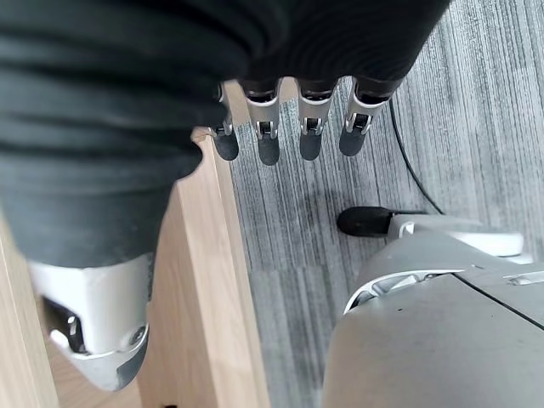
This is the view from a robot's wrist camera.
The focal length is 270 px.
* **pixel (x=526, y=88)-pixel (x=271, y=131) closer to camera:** pixel (x=271, y=131)
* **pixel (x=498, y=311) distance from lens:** 0.117 m
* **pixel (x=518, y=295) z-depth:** 0.123 m
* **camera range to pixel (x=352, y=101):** 0.130 m
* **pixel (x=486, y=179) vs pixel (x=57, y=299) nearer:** pixel (x=57, y=299)
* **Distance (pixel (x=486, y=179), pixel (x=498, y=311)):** 0.537 m
